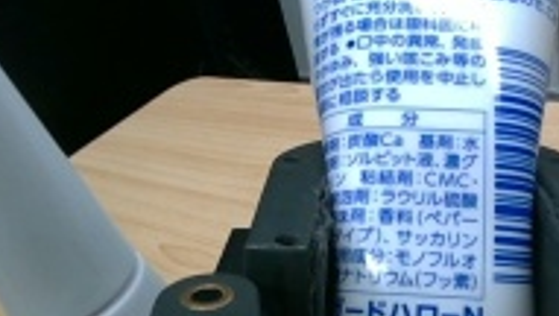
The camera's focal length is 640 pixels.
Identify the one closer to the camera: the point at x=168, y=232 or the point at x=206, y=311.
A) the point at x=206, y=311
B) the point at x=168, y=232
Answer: A
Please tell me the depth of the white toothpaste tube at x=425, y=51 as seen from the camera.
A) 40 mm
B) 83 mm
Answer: B
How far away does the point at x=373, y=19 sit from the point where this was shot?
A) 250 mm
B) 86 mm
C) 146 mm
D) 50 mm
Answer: B
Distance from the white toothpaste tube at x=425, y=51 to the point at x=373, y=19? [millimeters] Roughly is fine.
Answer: 9 mm
